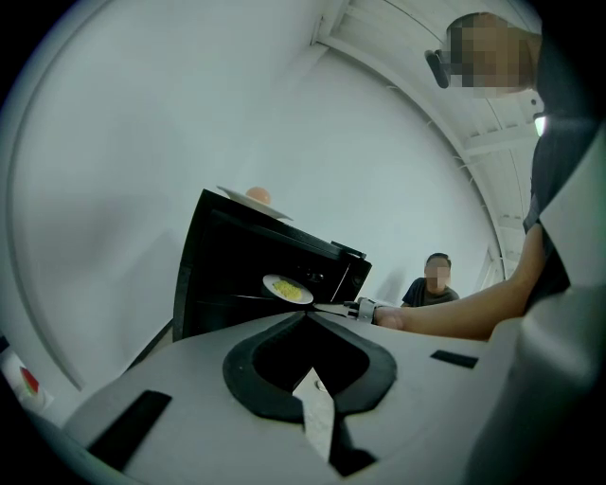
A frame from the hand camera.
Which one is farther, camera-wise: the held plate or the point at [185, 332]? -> the held plate
